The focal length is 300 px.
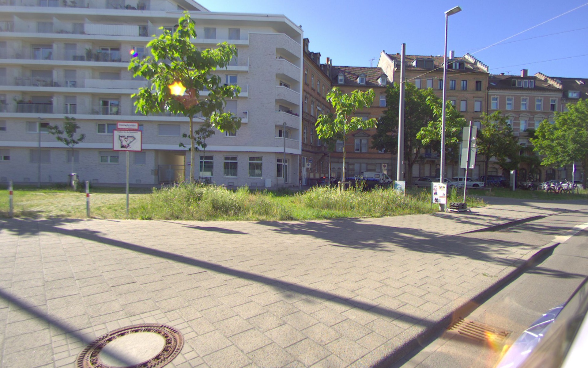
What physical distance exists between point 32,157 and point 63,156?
11.8 ft

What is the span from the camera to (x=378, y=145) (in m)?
32.9

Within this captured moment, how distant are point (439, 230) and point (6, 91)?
4415 centimetres

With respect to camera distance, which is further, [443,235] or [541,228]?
[541,228]

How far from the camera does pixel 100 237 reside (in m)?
5.91

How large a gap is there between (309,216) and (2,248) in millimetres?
7015

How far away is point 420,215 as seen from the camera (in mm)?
11317

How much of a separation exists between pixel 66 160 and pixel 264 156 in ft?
72.3

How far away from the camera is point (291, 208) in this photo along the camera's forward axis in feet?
37.1

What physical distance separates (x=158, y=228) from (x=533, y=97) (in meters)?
63.5

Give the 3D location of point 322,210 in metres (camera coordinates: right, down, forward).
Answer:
(1.08, 0.96, 10.20)

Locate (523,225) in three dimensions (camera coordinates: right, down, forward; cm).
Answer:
(815, 152, 1060)

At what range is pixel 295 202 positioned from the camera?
14092 millimetres

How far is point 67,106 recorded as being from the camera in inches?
1297

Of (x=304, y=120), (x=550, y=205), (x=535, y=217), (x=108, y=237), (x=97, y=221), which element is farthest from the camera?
(x=304, y=120)

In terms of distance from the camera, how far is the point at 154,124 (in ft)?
110

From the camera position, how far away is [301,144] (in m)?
37.0

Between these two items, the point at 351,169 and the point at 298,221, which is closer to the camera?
the point at 298,221

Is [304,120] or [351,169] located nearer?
[304,120]

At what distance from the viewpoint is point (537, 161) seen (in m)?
50.1

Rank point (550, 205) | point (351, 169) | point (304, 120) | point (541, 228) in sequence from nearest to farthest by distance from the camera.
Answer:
point (541, 228) → point (550, 205) → point (304, 120) → point (351, 169)

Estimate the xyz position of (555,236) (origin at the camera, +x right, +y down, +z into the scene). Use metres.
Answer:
(7.38, 1.51, 8.46)

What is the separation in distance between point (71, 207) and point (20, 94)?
33.3 m
